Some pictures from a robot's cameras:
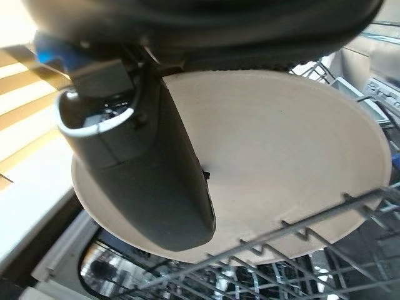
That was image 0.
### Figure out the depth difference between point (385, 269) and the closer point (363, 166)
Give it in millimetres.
About 98 millimetres further away.

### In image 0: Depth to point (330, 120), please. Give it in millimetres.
Maybe 110 millimetres.

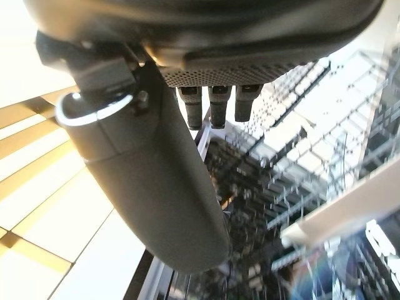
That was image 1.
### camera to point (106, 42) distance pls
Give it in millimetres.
I'd say 45 millimetres.

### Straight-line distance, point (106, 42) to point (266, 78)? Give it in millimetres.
approx 61 millimetres

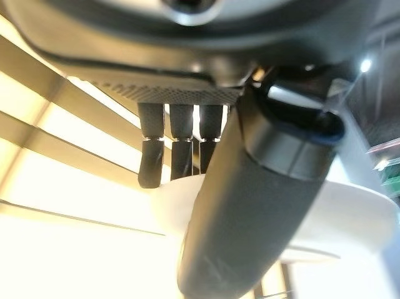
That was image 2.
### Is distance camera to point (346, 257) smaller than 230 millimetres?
yes

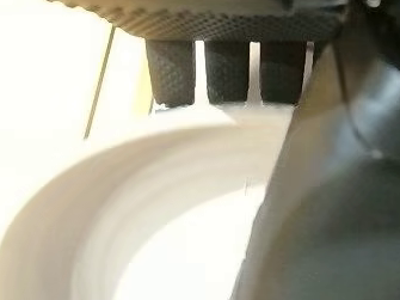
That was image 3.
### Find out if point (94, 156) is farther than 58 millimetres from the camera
yes

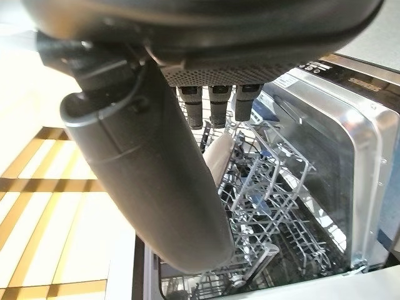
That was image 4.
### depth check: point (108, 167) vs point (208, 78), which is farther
Probably point (208, 78).

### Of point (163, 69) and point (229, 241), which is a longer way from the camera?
That's point (229, 241).

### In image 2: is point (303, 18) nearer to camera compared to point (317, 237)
yes

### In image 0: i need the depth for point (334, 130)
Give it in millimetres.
116 millimetres or so.

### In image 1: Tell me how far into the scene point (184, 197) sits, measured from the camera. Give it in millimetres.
Looks like 67 millimetres.

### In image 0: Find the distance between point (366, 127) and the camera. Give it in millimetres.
It's roughly 104 millimetres from the lens.

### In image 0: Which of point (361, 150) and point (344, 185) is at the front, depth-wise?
Point (361, 150) is in front.

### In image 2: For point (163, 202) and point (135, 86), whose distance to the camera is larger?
The more distant is point (163, 202).

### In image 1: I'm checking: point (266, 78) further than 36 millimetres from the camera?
yes

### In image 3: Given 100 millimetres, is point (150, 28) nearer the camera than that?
yes

